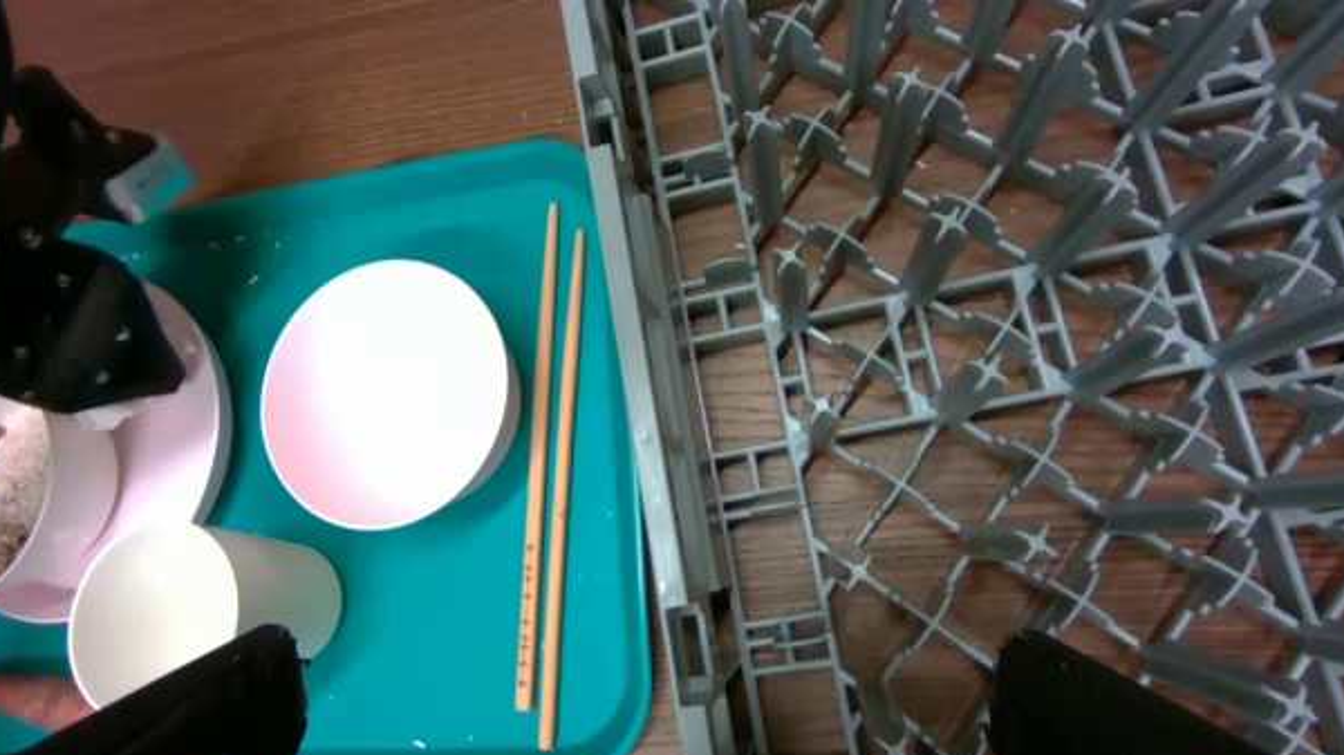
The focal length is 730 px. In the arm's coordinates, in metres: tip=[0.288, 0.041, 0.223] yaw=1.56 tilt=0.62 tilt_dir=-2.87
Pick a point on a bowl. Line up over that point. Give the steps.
Bowl: pixel (390, 406)
Going straight down, the gripper lands at: (749, 568)
Offset right in the picture ≈ -0.174 m
Offset up in the picture ≈ 0.074 m
Picture right, in the arm's axes = (cos(yaw), sin(yaw)) = (cos(1.56), sin(1.56)) = (0.011, 1.000)
Picture up, in the arm's axes = (-sin(yaw), cos(yaw)) = (-1.000, 0.011)
Move = offset right × picture right + offset up × picture up = -0.174 × (0.011, 1.000) + 0.074 × (-1.000, 0.011) = (-0.076, -0.173) m
Target = tip + move = (0.288, 0.041) + (-0.076, -0.173) = (0.212, -0.132) m
Length of the move = √((-0.076)² + (-0.173)²) = 0.189 m
Already lined up (within 0.02 m)? 0.189 ≥ 0.02, so no
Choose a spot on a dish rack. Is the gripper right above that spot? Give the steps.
Dish rack: pixel (982, 220)
Going straight down, the gripper lands at: (749, 568)
Offset right in the picture ≈ 0.098 m
Offset up in the picture ≈ 0.142 m
Picture right, in the arm's axes = (cos(yaw), sin(yaw)) = (cos(1.56), sin(1.56)) = (0.011, 1.000)
Picture up, in the arm's axes = (-sin(yaw), cos(yaw)) = (-1.000, 0.011)
Move = offset right × picture right + offset up × picture up = 0.098 × (0.011, 1.000) + 0.142 × (-1.000, 0.011) = (-0.141, 0.100) m
Target = tip + move = (0.288, 0.041) + (-0.141, 0.100) = (0.147, 0.141) m
Length of the move = √((-0.141)² + 0.100²) = 0.173 m
Lined up (within 0.02 m)? 0.173 ≥ 0.02, so no
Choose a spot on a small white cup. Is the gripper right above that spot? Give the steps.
Small white cup: pixel (187, 583)
Going straight down, the gripper lands at: (749, 568)
Offset right in the picture ≈ -0.214 m
Offset up in the picture ≈ -0.007 m
Picture right, in the arm's axes = (cos(yaw), sin(yaw)) = (cos(1.56), sin(1.56)) = (0.011, 1.000)
Picture up, in the arm's axes = (-sin(yaw), cos(yaw)) = (-1.000, 0.011)
Move = offset right × picture right + offset up × picture up = -0.214 × (0.011, 1.000) + (-0.007) × (-1.000, 0.011) = (0.005, -0.214) m
Target = tip + move = (0.288, 0.041) + (0.005, -0.214) = (0.293, -0.173) m
Length of the move = √(0.005² + (-0.214)²) = 0.214 m
Lined up (within 0.02 m)? 0.214 ≥ 0.02, so no
